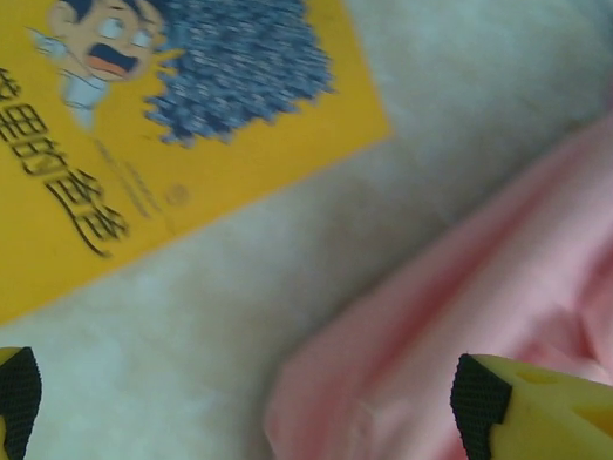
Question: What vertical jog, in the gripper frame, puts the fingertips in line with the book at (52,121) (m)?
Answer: up 0.026 meters

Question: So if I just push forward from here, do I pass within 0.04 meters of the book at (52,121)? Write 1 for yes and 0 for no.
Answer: 0

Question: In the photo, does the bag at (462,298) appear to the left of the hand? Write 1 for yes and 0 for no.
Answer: 0

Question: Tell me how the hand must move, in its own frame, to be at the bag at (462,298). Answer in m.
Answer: right 0.083 meters, down 0.037 meters and forward 0.074 meters

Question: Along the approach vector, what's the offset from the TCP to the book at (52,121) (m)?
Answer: roughly 0.097 meters

